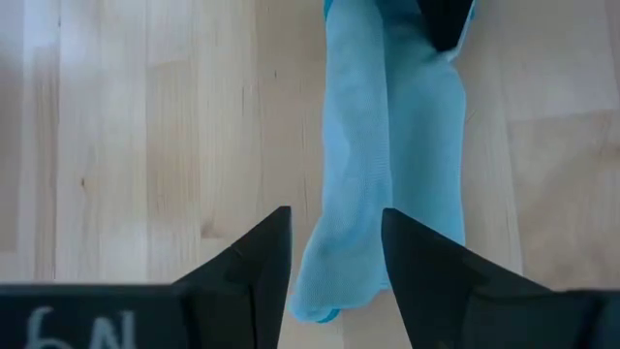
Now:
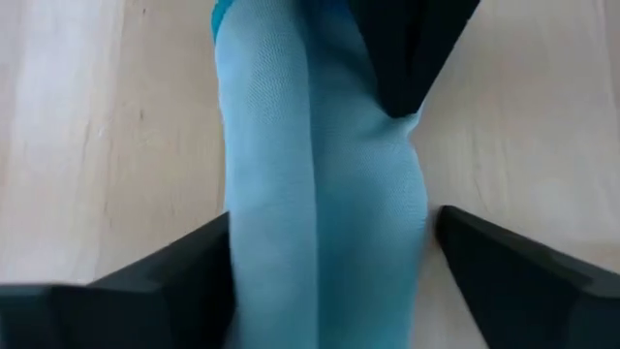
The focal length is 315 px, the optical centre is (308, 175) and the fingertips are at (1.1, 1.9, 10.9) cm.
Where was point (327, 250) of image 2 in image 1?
[397, 143]
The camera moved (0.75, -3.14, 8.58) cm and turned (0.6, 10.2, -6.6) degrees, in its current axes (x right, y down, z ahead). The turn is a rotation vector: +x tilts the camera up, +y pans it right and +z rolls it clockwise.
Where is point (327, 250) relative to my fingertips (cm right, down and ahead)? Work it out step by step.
Match in image 1: (397, 143)
Lens distortion: small
With the camera's turn undone = (397, 143) rotated by (-0.6, -10.2, 6.6) degrees = (342, 154)
Disparity in y = 154 - 250 = -96 px
Pixels from centre = 154 - 175 = -21 px
Depth = (focal length * move down - pixels from centre * move ahead) / disparity = (315 * (-3.14) - (-21) * 8.58) / (-96) = (-989.1 - (-180.18)) / (-96) = -808.92 / (-96) = 8.4 cm
Right of the camera = (x - centre x) * depth / focal length = (327 - 308) * 8.4 / 315 = 0.5 cm
Down from the camera = (y - centre y) * depth / focal length = (250 - 175) * 8.4 / 315 = 2.0 cm
Offset = (right, down, depth) - fingertips = (0.5, 2.0, 8.4) - (1.1, 1.9, 10.9) = (-0.6, 0.1, -2.5) cm
Would closing now pinch that exact spot? yes
